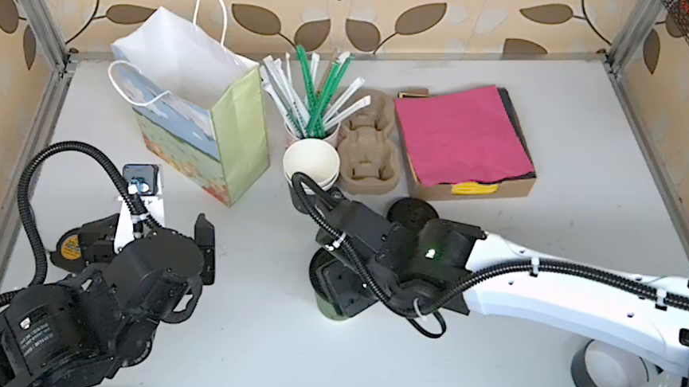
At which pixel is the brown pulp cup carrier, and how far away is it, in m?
(369, 151), 1.016 m
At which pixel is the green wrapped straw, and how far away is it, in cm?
(315, 105), 98.2 cm
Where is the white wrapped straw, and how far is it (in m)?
(275, 76), 0.954 m
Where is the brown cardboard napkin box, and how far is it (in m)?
(508, 186), 0.993 m
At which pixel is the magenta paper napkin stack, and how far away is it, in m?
(468, 135), 1.048 m
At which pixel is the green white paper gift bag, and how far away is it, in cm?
(202, 105), 81.7 cm
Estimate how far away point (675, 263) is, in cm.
96.3
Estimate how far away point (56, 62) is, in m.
1.248
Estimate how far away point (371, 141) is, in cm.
101.4
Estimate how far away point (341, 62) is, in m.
0.946
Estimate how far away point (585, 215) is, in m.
0.996
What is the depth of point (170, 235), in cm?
51.0
